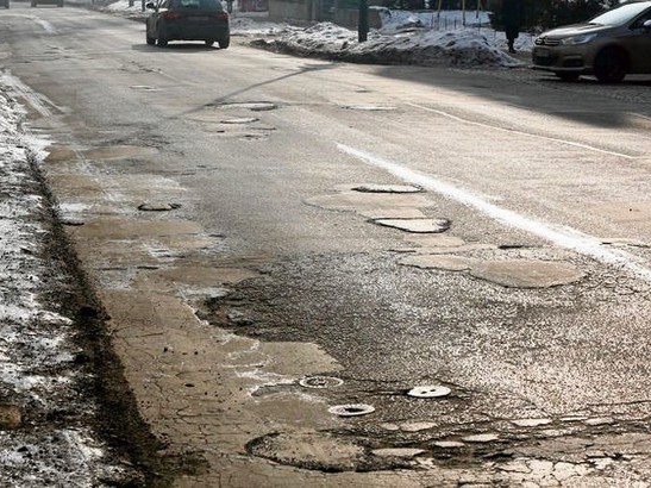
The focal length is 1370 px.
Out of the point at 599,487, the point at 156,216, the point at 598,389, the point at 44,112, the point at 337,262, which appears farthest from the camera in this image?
the point at 44,112

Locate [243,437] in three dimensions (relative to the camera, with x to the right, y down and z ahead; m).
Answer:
(-0.30, 0.71, 5.05)

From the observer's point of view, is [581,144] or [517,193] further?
[581,144]

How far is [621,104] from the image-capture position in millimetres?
20304

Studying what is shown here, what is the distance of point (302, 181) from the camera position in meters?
11.6

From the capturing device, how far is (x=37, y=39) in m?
39.7

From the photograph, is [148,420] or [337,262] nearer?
[148,420]

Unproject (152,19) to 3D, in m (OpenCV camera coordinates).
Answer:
(-4.56, -5.92, 36.11)

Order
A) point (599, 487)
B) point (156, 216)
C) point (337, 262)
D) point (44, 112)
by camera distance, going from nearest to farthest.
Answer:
point (599, 487), point (337, 262), point (156, 216), point (44, 112)

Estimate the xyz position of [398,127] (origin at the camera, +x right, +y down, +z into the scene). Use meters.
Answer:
(0.85, -1.36, 16.06)

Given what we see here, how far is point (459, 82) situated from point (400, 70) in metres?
3.66

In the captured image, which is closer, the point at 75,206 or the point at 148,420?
the point at 148,420

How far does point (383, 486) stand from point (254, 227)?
16.4 ft

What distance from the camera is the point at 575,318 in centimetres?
685

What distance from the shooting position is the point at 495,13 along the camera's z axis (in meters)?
43.4

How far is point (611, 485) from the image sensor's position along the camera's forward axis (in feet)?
14.8

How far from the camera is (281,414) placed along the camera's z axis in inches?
210

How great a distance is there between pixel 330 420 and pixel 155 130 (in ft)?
34.6

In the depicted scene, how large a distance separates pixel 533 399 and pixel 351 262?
113 inches

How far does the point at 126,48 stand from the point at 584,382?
2996 cm

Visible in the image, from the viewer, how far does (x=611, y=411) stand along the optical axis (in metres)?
5.29

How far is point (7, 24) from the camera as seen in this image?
53.8 meters

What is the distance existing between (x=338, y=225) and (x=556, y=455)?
4.81m
